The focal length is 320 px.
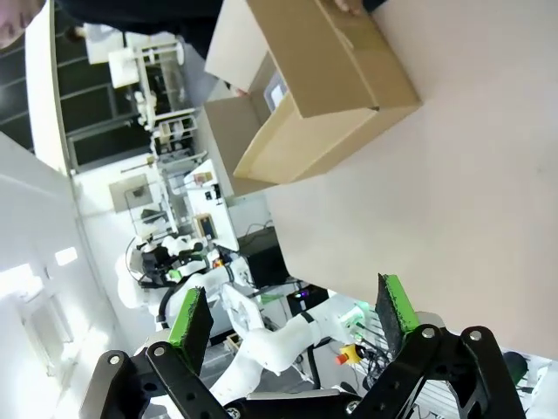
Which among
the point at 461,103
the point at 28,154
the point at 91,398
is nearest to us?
the point at 91,398

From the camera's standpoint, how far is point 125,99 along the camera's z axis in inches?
197.36

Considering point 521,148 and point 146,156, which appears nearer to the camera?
point 521,148

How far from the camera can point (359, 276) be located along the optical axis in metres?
0.75

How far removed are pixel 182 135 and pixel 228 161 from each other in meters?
4.15

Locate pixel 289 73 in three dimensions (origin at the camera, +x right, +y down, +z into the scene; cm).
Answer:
(1.2, -17.0, 35.2)

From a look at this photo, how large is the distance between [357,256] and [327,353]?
2.60 metres

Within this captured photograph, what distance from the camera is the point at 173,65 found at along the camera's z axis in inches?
185.66

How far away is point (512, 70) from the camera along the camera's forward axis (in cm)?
29.0

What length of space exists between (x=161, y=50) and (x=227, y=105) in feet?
14.65

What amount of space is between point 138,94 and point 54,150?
1799 millimetres

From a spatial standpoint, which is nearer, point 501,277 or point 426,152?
point 501,277

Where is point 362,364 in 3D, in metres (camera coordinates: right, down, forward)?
(0.314, 0.560, 1.091)

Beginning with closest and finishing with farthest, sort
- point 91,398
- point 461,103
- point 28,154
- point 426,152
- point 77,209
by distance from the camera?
point 91,398
point 461,103
point 426,152
point 28,154
point 77,209

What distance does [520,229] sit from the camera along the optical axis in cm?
34.9

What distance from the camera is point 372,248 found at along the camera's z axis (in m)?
0.67

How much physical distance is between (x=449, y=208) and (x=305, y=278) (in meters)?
0.63

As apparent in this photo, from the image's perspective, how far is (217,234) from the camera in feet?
7.09

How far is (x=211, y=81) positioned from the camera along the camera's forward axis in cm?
343.1

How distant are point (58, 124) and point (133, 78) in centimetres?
190.6

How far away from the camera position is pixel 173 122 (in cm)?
438.1

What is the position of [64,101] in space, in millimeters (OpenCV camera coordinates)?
(-3913, -2095, 4579)

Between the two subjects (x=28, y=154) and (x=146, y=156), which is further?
(x=146, y=156)
